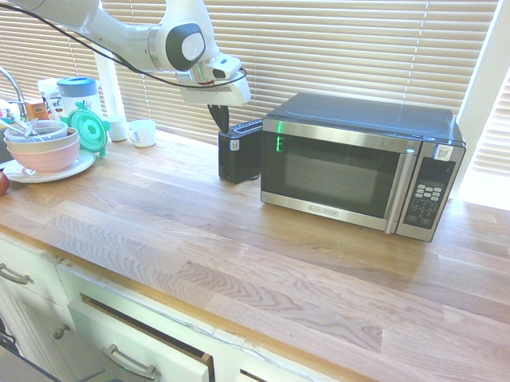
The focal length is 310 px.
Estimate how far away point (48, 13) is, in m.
0.426
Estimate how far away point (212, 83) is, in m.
0.759
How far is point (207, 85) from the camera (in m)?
0.775
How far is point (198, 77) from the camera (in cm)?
73.1
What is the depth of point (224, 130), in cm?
87.4
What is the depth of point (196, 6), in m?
0.635
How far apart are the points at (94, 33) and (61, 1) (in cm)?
16.3
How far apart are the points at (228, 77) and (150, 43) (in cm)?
17.7
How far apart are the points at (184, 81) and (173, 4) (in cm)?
20.0
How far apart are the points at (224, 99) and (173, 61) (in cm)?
18.7
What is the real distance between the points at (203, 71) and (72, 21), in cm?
30.4
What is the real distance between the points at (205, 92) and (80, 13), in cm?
37.0
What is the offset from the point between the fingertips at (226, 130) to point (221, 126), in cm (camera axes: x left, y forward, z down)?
1.1, -2.0, -0.9
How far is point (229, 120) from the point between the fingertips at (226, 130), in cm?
3.5
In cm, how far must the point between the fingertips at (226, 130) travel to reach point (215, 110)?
7.4
